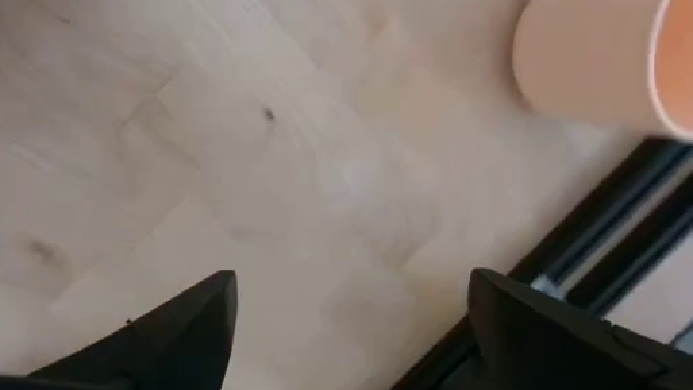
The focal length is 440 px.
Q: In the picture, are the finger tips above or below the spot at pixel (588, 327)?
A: above
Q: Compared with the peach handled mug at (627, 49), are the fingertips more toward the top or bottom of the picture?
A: bottom
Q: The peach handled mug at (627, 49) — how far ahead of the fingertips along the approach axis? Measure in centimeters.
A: 8.8
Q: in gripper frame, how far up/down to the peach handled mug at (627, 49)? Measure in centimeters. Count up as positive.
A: 5.6
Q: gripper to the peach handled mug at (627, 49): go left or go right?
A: right
